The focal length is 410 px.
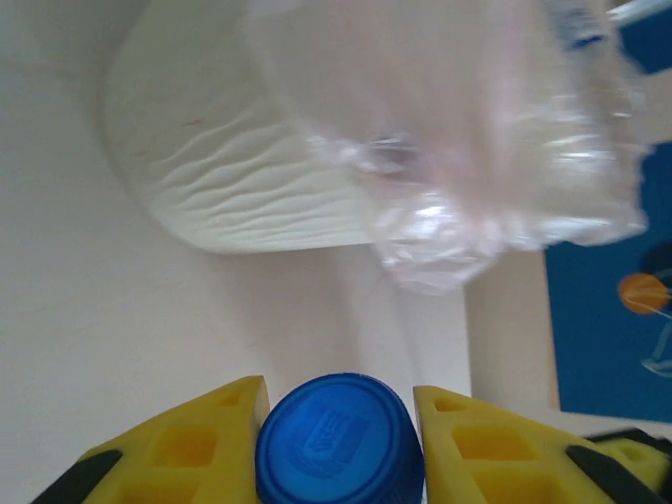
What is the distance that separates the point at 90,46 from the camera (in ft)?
0.993

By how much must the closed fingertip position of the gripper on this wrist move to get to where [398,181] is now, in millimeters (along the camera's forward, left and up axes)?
(59, -21, 61)

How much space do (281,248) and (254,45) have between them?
0.184 meters

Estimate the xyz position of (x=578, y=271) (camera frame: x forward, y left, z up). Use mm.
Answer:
(679, -400, -33)

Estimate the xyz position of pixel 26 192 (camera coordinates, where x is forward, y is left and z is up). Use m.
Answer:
(0.261, 0.198, 0.038)

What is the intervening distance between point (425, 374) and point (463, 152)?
0.525m

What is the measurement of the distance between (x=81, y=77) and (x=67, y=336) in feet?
0.603

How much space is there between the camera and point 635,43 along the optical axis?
658mm

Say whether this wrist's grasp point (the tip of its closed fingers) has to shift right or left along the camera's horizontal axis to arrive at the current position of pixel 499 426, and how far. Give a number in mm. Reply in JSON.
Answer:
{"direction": "right", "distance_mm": 26}

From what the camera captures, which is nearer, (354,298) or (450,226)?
(450,226)

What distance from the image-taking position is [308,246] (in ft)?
0.901

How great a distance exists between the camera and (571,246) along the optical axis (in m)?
0.688

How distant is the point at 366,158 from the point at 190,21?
12.4 cm

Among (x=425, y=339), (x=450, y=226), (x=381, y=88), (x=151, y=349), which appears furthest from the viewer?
(x=425, y=339)

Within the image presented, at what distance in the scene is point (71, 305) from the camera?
0.895ft

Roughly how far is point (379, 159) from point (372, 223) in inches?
1.59

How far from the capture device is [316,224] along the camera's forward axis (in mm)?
231

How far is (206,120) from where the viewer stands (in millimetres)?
209

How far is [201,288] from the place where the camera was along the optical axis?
0.347 m

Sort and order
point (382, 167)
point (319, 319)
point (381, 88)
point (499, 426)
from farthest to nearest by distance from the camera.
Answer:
point (319, 319) > point (382, 167) > point (381, 88) > point (499, 426)

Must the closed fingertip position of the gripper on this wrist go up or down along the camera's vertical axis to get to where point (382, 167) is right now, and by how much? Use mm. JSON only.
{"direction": "up", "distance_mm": 65}

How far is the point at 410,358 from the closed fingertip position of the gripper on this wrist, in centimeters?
50.7

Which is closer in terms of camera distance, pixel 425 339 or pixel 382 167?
pixel 382 167

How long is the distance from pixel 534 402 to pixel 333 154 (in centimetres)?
71.8

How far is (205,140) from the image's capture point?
217 millimetres

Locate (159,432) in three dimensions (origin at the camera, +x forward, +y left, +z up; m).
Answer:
(0.068, 0.030, -0.030)
